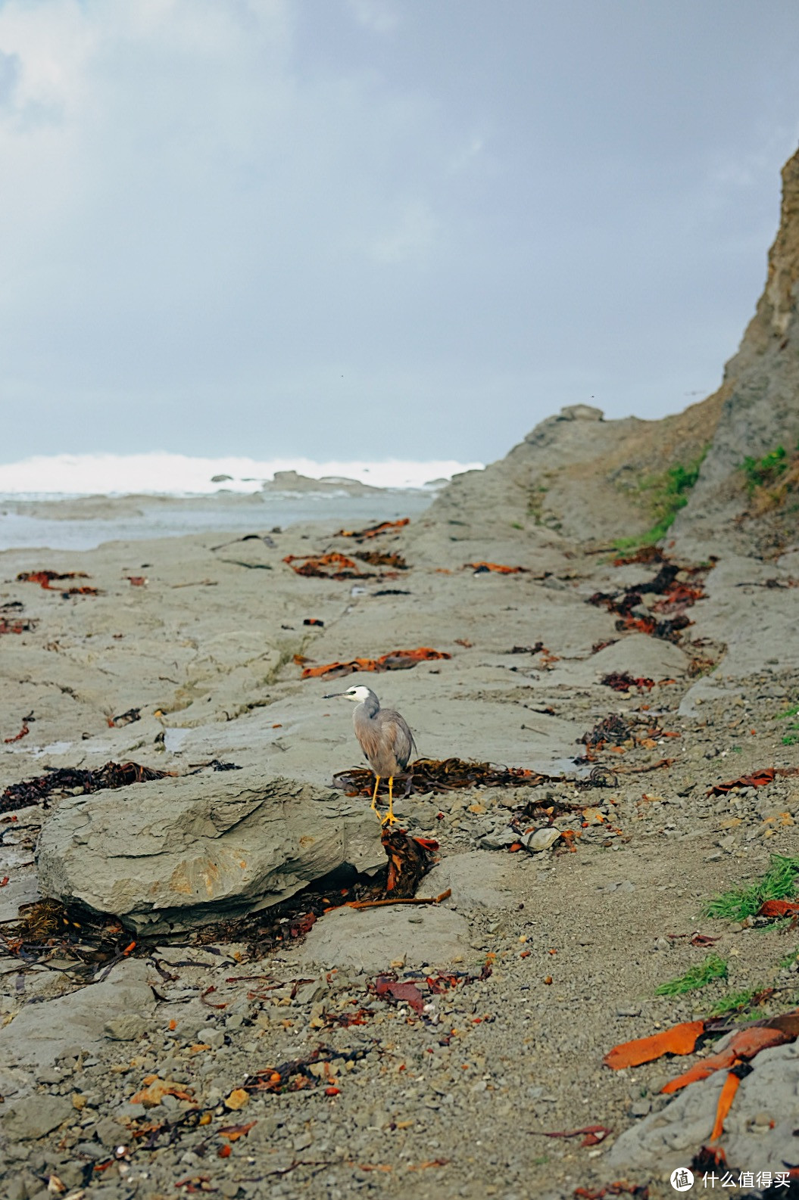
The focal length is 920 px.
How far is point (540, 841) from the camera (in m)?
5.086
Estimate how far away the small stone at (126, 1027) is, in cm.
355.1
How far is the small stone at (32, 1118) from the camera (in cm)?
297.6
